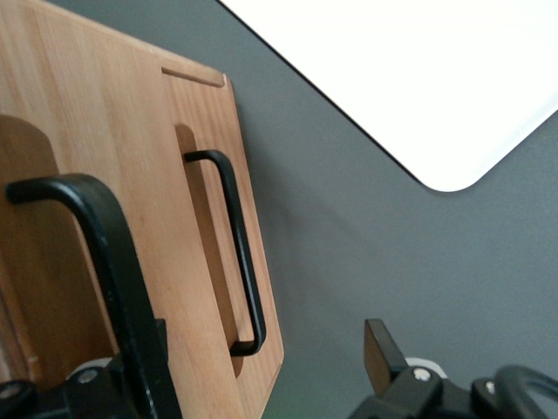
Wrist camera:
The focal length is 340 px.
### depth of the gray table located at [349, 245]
36.9 centimetres.

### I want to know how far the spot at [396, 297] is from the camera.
36.9 centimetres.

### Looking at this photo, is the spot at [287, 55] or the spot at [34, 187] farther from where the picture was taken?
The spot at [287, 55].

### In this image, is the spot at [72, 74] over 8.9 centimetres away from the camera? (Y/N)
Y.

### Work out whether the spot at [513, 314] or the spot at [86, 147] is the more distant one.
The spot at [513, 314].

